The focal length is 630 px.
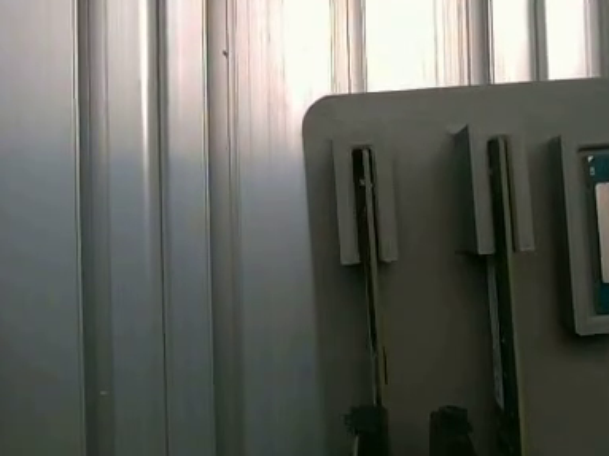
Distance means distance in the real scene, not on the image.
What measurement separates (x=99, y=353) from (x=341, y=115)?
105 millimetres

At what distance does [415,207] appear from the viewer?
0.608 feet

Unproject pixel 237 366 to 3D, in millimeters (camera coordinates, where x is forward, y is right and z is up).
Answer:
(197, -20, -43)

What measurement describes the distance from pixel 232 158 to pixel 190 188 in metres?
0.016

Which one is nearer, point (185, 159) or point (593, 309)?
point (593, 309)

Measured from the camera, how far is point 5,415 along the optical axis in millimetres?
202

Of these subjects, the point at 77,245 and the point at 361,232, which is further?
the point at 77,245

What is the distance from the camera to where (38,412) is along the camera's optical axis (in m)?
0.201

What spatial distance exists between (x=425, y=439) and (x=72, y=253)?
121 mm

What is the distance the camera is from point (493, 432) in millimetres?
182

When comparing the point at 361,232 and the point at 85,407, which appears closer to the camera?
the point at 361,232

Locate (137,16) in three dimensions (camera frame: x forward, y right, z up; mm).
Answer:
(201, -52, 67)

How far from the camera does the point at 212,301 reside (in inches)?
7.82

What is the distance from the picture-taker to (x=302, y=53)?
0.645 ft

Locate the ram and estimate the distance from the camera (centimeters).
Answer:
(369,286), 17.2 centimeters

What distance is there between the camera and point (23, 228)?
7.96 inches

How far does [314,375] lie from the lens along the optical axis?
0.635 ft
